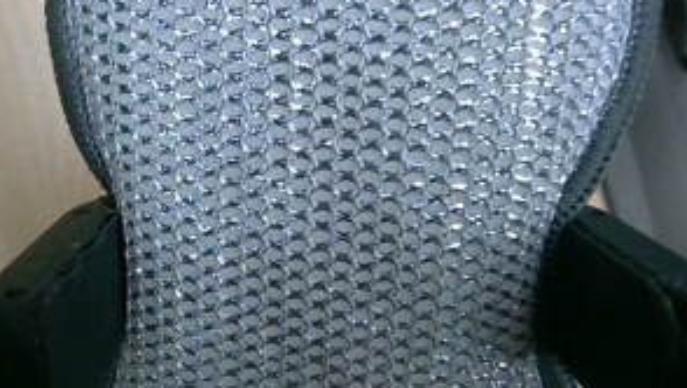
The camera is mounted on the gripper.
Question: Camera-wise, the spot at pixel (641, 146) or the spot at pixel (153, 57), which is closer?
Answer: The spot at pixel (153, 57).

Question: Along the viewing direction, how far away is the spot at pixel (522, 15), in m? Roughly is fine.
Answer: Around 0.07m.

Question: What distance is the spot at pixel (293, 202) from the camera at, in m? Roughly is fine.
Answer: Around 0.08m.

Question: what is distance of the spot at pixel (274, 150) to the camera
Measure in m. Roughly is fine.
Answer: Around 0.07m.

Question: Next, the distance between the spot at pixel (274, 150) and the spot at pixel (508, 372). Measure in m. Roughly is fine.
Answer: Around 0.05m.

